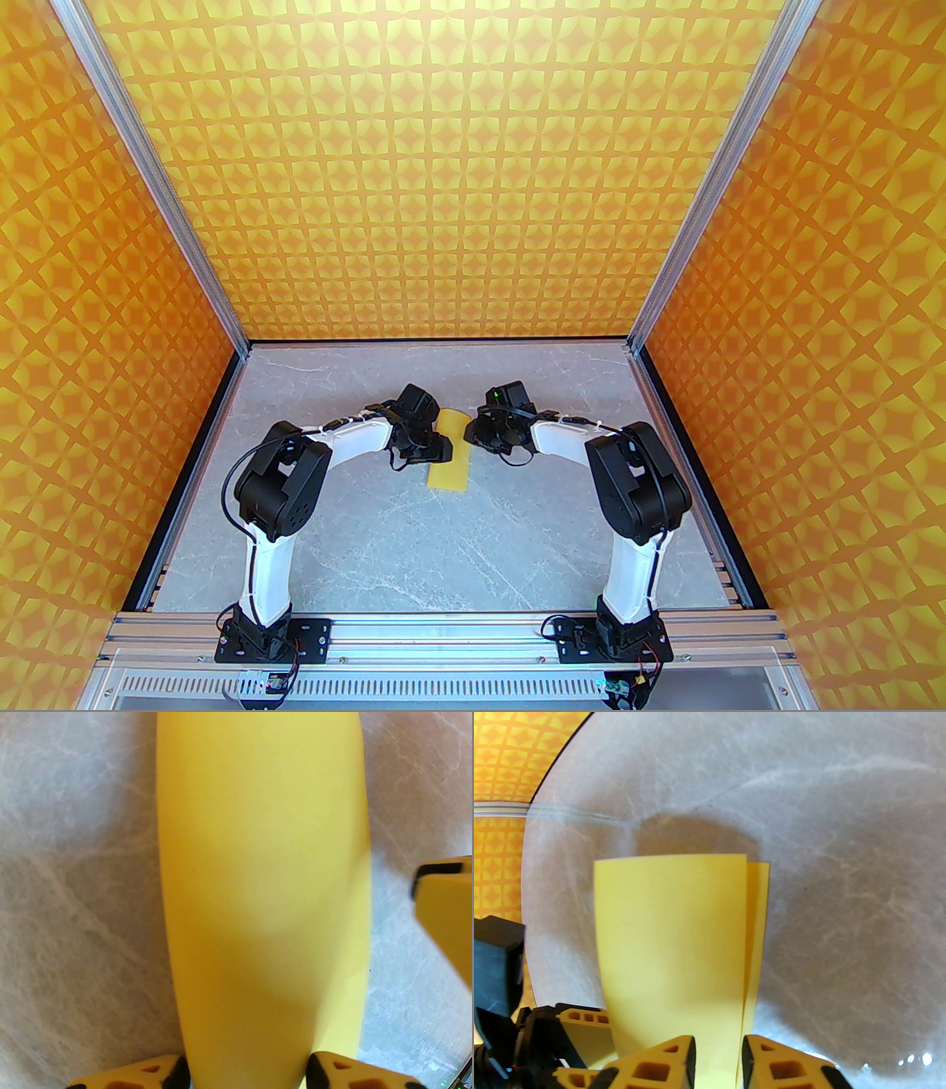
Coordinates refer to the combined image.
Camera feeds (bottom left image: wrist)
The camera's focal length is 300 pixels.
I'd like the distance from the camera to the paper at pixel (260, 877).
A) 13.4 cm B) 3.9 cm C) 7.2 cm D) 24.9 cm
C) 7.2 cm
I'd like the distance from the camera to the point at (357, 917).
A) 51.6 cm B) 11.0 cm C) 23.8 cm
B) 11.0 cm
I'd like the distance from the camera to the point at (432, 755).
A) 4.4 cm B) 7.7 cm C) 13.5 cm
C) 13.5 cm
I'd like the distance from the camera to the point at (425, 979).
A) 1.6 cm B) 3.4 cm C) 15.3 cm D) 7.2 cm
C) 15.3 cm
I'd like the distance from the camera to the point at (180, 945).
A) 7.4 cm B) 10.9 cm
A) 7.4 cm
